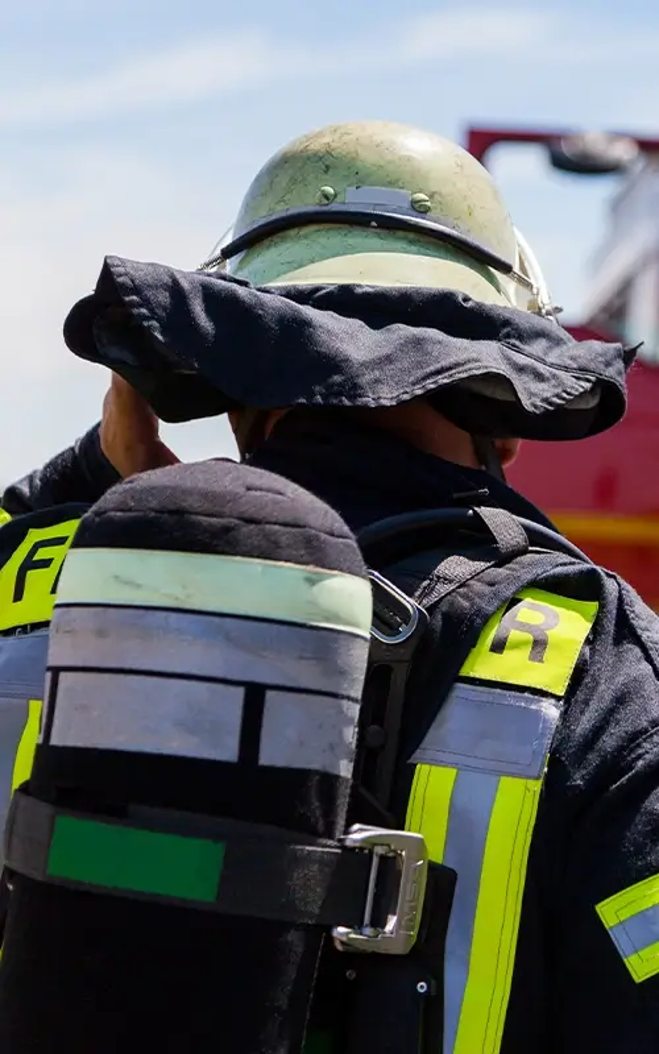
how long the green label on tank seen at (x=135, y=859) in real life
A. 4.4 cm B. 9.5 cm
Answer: B
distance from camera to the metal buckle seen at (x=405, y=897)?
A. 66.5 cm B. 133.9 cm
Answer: B
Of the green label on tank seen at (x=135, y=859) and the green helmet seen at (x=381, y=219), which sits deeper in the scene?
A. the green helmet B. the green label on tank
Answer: A
